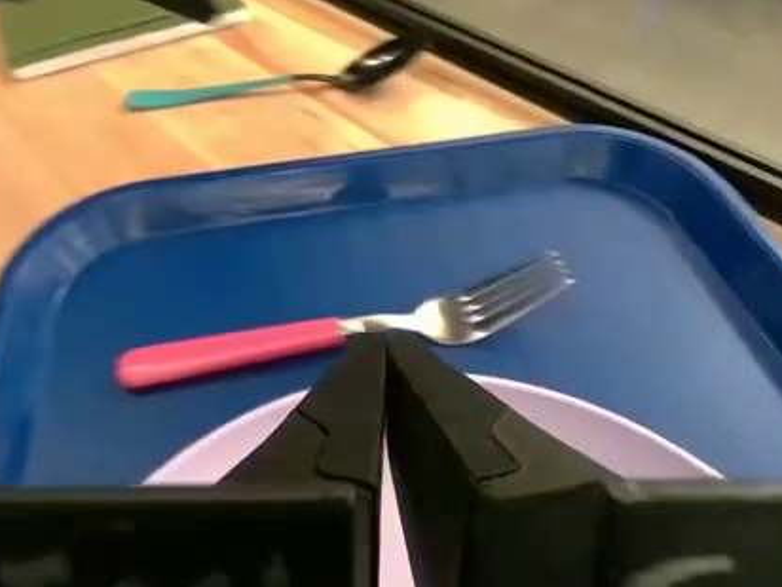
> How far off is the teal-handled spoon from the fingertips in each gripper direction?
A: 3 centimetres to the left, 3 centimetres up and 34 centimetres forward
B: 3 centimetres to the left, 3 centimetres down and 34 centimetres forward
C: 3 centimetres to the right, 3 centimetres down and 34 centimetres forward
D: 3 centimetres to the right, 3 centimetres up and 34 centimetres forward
D
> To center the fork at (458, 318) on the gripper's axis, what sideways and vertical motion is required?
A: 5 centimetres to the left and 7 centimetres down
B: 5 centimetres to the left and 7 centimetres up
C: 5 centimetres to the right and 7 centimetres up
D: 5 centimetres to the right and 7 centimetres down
D
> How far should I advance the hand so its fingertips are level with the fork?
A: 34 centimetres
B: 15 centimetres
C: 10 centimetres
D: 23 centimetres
B
